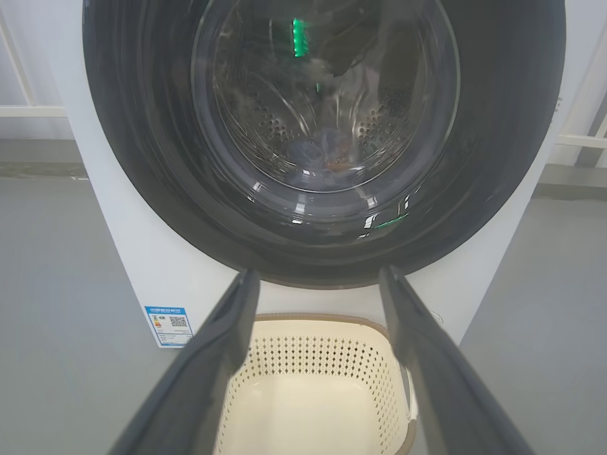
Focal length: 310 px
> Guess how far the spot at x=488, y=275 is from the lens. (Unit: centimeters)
It's 47.2 cm away.
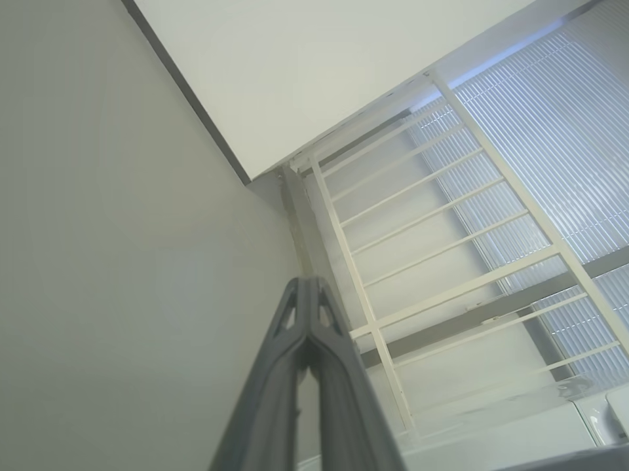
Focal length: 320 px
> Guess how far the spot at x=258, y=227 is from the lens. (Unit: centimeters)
It's 129.4 cm away.
